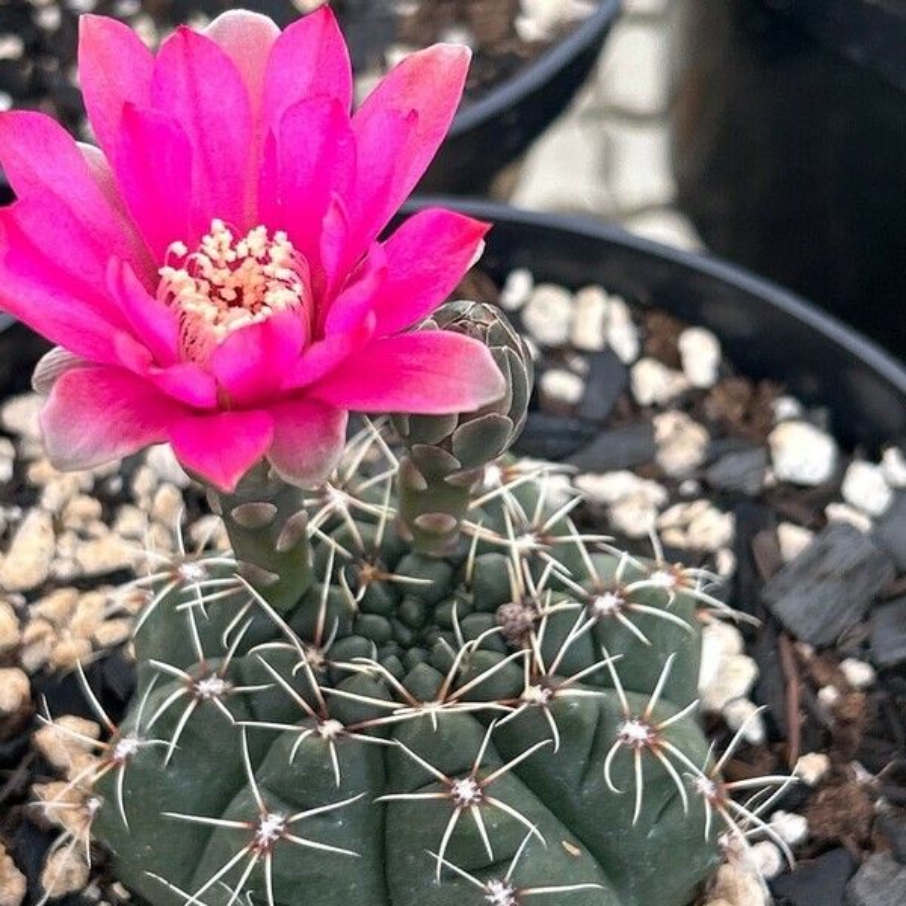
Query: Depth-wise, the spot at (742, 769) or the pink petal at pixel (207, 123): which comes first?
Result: The pink petal at pixel (207, 123).
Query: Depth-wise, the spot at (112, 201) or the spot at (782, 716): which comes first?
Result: The spot at (112, 201).
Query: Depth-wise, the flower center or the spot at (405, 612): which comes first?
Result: The flower center.
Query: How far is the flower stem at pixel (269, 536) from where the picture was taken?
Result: Estimated at 191 millimetres.
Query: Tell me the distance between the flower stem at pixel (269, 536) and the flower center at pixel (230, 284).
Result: The distance is about 26 millimetres.
